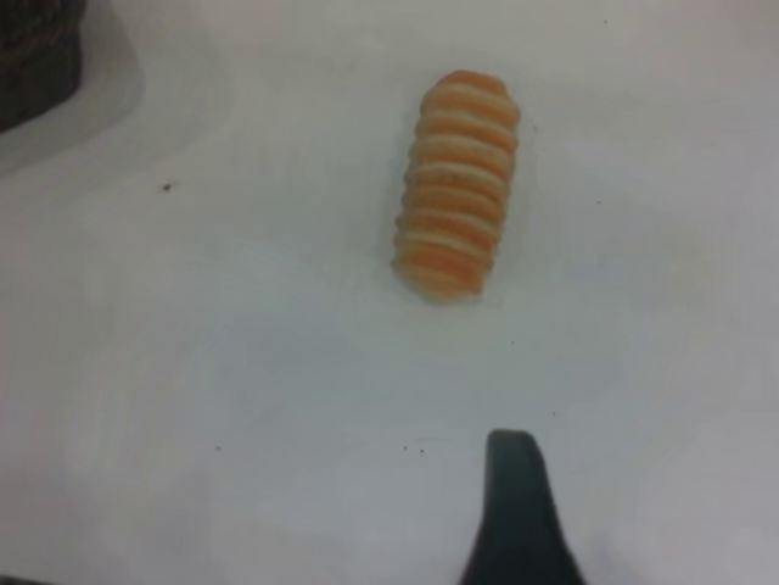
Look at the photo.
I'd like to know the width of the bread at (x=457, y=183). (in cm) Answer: Looks like 6cm.
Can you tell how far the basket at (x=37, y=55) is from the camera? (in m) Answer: I'd say 0.45m.
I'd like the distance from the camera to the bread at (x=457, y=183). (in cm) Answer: Approximately 43cm.
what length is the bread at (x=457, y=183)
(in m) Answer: 0.14m end to end.
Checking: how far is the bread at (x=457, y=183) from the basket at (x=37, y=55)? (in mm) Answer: My estimate is 263mm.
